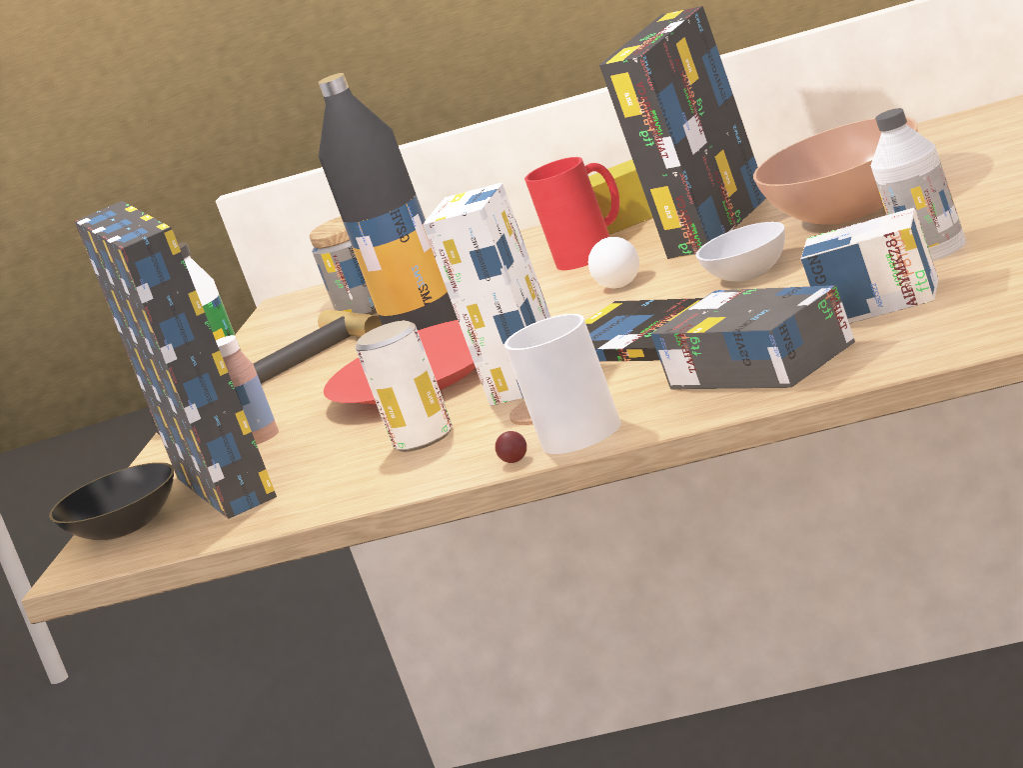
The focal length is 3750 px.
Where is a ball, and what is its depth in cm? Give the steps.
Location: (613, 262)
Edges: (588, 262), (638, 262)
Size in the image = 638 - 588 = 50 px
Real size ~ 5.5 cm
Depth = focal length * real size / size in the image = 3750 * 5.5 / 50 = 412.5 cm
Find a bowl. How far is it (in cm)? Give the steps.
Location: (743, 251)
Edges: (703, 267), (784, 240)
Size in the image = sqrt((784 - 703)**2 + (267 - 240)**2) = 85 px
Real size ~ 9.1 cm
Depth = focal length * real size / size in the image = 3750 * 9.1 / 85 = 401.5 cm
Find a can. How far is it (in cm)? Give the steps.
Location: (404, 386)
Edges: (381, 326), (426, 446)
Size in the image = sqrt((426 - 381)**2 + (446 - 326)**2) = 128 px
Real size ~ 13.1 cm
Depth = focal length * real size / size in the image = 3750 * 13.1 / 128 = 383.8 cm
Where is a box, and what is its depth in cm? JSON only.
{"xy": [487, 280], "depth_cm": 385.3}
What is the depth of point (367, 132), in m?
4.154
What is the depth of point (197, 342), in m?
3.812
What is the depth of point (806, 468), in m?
4.554
